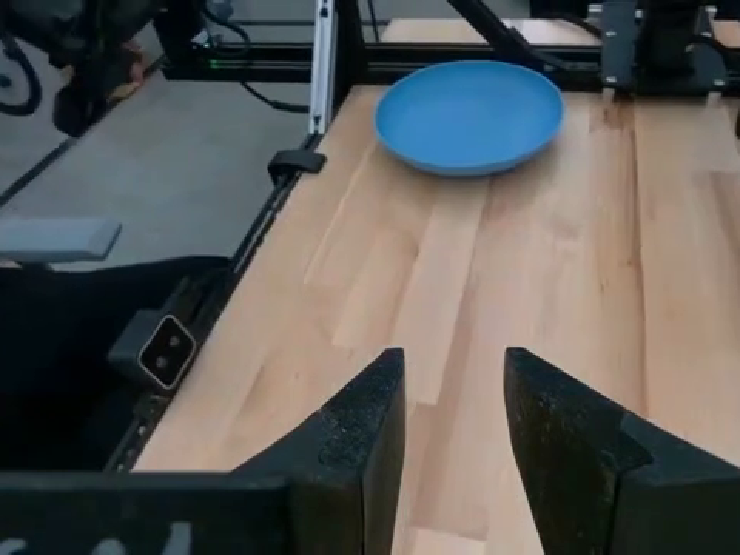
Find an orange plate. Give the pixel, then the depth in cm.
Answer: I don't see the orange plate anywhere in the frame.
